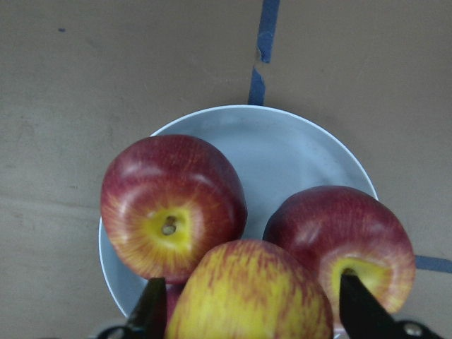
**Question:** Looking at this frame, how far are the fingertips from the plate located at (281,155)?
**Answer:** 8.8 cm

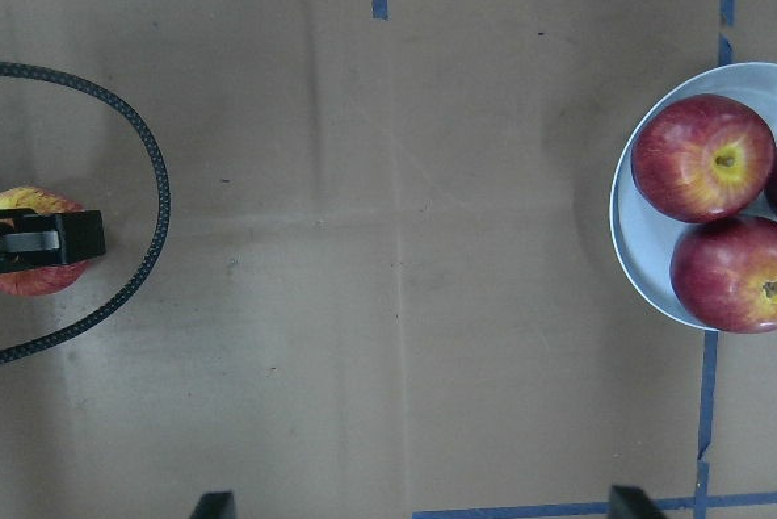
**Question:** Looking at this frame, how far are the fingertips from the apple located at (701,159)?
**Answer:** 30.1 cm

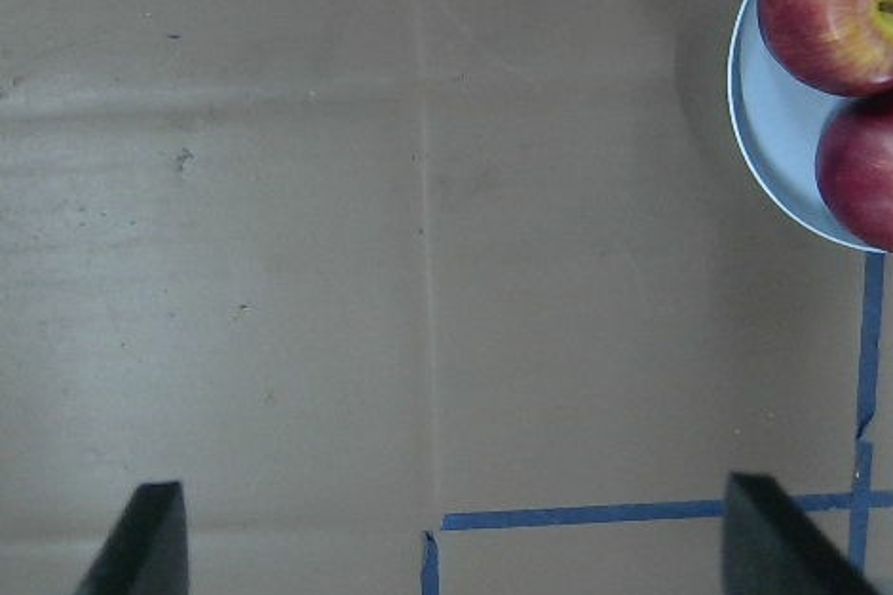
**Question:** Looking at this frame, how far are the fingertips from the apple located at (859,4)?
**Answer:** 30.2 cm

